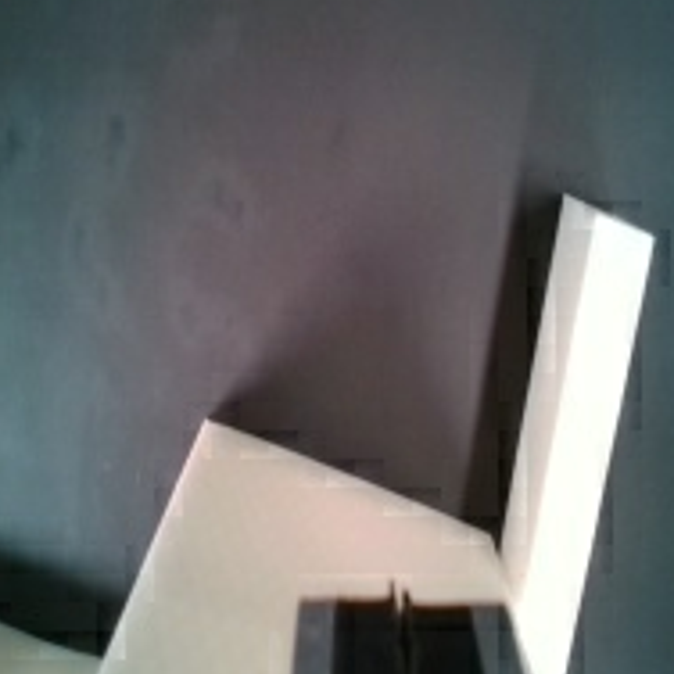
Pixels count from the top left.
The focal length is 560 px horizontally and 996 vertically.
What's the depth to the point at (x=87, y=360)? The point at (x=87, y=360) sits about 0.225 m away.
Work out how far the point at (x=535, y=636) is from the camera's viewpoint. I'd estimate 0.203 m.
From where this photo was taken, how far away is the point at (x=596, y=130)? Somewhere near 0.207 m.
